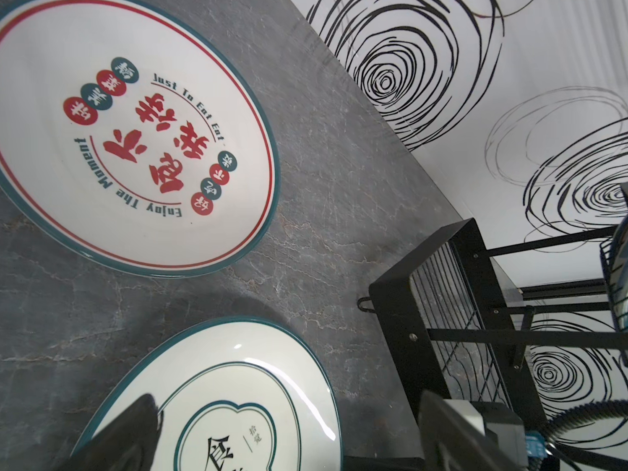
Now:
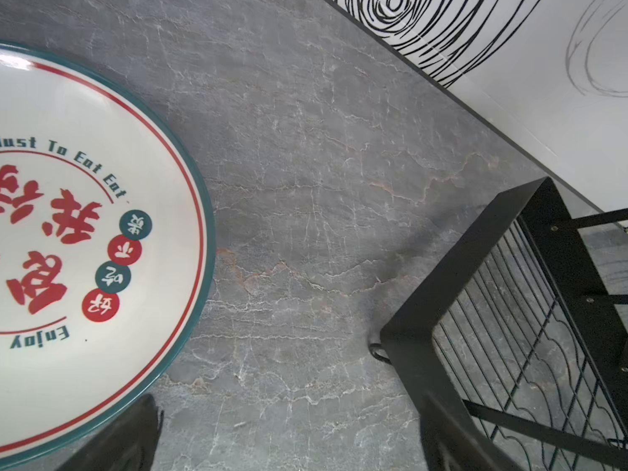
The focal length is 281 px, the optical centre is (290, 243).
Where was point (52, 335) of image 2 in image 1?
[171, 211]
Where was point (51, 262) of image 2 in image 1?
[176, 164]
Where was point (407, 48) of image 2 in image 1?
[388, 116]
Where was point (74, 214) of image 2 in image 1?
[193, 140]
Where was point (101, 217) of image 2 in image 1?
[208, 148]
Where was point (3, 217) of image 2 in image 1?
[152, 125]
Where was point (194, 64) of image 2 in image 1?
[268, 76]
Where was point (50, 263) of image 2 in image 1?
[176, 165]
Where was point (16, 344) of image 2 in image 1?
[150, 208]
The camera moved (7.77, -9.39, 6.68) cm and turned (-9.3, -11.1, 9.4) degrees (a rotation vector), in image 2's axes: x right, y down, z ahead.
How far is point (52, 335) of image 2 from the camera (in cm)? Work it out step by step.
Match in image 1: (171, 211)
Lens distortion: small, but non-square pixels can throw off triangulation
Estimated depth: about 15.5 cm
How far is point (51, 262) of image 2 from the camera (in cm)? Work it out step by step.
Match in image 1: (176, 164)
Lens distortion: small
Corrected for the turn = (176, 164) rotated by (9.3, 11.1, -9.4) degrees = (216, 135)
Parallax in x = 216 - 51 = 165 px
Pixels from centre = 216 - 290 = -74 px
Depth = (focal length * move right - pixels from centre * move ahead) / parallax = (281 * 7.77 - (-74) * 6.68) / 165 = (2183.37 - (-494.32)) / 165 = 2677.69 / 165 = 16.2 cm
